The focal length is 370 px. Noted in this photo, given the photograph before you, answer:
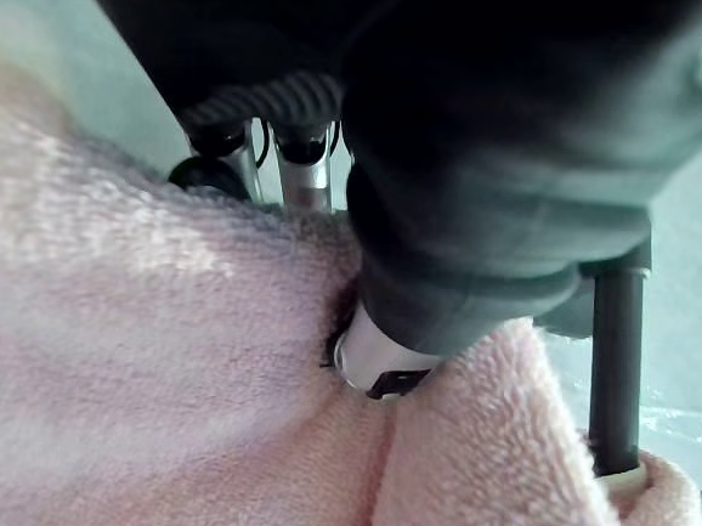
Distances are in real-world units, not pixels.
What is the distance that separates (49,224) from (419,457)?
133 millimetres

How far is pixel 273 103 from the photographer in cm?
9.8

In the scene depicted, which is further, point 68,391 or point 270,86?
point 68,391

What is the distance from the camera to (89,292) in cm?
12.0

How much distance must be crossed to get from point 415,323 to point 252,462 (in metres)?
0.068

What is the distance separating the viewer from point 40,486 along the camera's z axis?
0.117m

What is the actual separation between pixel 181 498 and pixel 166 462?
1.1 centimetres

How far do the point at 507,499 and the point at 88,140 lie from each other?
0.520ft

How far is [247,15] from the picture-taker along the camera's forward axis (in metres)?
0.078

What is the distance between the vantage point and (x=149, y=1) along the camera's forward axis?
0.077 m

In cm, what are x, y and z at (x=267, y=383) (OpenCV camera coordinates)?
(-2.6, 3.7, 11.2)

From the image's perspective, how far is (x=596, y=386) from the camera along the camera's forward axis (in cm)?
15.4

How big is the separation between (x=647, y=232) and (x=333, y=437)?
0.315 ft

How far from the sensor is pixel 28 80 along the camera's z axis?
0.430ft

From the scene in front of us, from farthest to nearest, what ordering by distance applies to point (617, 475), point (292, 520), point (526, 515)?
point (617, 475) > point (292, 520) > point (526, 515)

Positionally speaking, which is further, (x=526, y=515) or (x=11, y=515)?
(x=11, y=515)

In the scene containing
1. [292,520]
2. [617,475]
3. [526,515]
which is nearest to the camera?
[526,515]

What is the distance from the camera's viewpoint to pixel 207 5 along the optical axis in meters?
0.079

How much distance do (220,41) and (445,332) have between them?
0.083 meters

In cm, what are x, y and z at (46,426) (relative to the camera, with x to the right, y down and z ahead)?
(-9.8, 5.3, 11.8)

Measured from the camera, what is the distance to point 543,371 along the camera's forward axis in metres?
0.091

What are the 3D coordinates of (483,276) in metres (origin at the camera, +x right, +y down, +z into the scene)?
(0.027, 0.003, 0.075)
